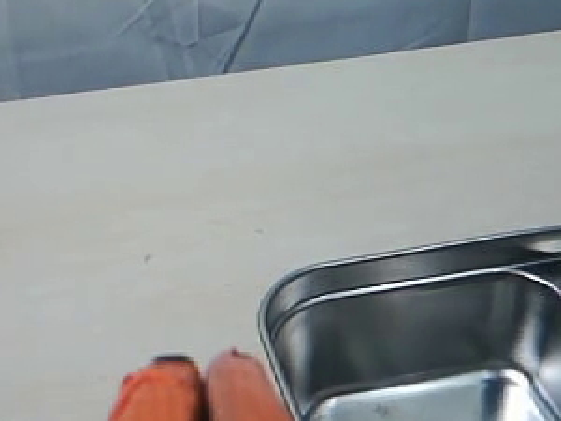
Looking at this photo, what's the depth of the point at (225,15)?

The camera is 29.8 in from the point at (225,15).

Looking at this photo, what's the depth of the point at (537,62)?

The camera is 27.9 in from the point at (537,62).

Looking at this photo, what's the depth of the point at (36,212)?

The camera is 20.6 in from the point at (36,212).

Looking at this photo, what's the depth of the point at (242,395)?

The camera is 4.1 in from the point at (242,395).

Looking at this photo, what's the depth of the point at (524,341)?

The camera is 15.6 in from the point at (524,341).

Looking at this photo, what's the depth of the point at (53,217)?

The camera is 20.4 in from the point at (53,217).

